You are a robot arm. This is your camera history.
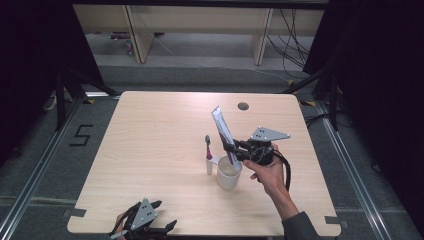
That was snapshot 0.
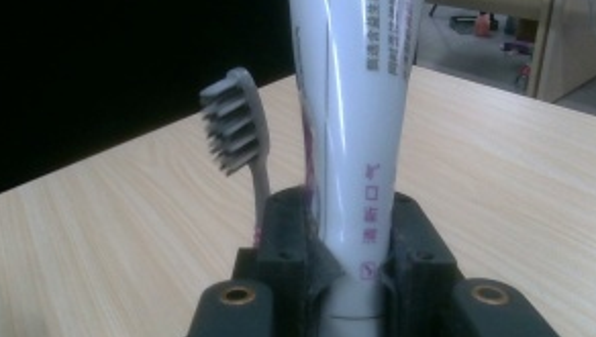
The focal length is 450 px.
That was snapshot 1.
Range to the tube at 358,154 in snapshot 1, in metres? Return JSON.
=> {"result_m": 0.079}
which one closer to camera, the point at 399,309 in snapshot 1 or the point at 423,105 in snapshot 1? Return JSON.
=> {"result": "point at 399,309 in snapshot 1"}
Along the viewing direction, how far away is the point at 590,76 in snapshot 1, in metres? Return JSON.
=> {"result_m": 1.926}
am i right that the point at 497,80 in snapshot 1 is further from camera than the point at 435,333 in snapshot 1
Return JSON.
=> {"result": true}
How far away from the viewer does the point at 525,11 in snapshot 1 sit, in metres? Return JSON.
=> {"result_m": 1.696}
